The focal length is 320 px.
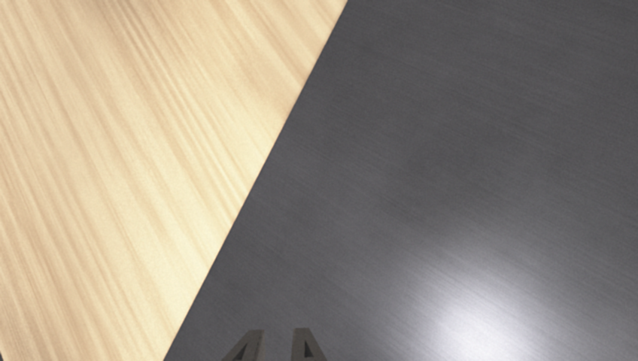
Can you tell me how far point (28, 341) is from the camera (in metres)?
0.286

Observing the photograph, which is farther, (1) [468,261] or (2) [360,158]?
(2) [360,158]

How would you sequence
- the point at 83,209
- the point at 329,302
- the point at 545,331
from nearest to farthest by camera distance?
the point at 545,331, the point at 329,302, the point at 83,209

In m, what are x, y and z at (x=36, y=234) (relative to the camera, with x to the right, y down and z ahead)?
(-0.250, 0.048, 0.286)

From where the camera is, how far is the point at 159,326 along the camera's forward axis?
23.8 cm

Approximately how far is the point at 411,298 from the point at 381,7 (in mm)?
167

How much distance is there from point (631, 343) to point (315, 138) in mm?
183

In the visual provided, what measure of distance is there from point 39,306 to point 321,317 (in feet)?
0.860

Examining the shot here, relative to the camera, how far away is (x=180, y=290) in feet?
0.763

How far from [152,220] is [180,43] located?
13.3 cm

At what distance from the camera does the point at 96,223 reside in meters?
0.262

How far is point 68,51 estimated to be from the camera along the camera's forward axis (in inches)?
10.93

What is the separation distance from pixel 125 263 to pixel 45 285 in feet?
0.314

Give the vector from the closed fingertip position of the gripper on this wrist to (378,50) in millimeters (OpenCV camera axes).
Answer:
(45, -119, 101)

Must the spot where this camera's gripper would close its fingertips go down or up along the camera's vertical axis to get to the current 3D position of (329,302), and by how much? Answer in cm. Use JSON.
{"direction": "down", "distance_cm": 3.0}

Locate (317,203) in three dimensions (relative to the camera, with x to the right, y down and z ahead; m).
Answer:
(-0.001, 0.014, 0.199)

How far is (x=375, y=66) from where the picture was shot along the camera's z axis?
0.189 metres

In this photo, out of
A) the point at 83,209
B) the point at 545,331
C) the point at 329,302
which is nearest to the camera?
the point at 545,331

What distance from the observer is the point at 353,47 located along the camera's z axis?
0.193 meters

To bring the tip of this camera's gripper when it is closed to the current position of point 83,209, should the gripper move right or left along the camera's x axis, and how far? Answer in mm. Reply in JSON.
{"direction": "left", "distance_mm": 184}

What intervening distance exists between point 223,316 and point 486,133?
0.198 meters

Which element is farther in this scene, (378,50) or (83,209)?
(83,209)

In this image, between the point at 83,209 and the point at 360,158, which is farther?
the point at 83,209

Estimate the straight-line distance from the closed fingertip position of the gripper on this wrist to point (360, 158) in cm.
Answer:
12.2

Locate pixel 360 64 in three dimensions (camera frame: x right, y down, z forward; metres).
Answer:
(0.025, -0.069, 0.192)

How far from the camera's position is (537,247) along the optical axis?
0.160 metres

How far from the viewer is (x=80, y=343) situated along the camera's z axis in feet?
0.869
